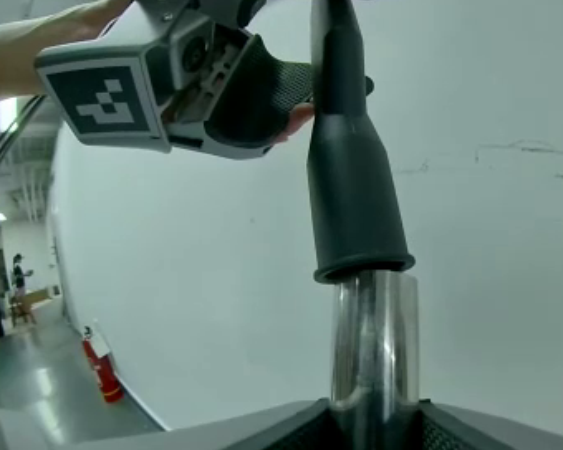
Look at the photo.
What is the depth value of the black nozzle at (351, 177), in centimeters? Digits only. 10.0
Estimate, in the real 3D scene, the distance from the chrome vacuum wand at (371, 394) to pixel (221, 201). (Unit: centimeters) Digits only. 38.5
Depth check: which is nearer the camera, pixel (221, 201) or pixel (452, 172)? pixel (452, 172)
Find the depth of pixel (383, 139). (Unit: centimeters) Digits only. 24.9
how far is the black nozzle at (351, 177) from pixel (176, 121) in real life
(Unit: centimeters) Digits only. 11.5
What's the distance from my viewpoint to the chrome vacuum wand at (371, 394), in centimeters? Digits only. 7.3
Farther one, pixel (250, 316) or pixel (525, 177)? pixel (250, 316)
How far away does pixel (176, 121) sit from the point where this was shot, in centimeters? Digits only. 15.4
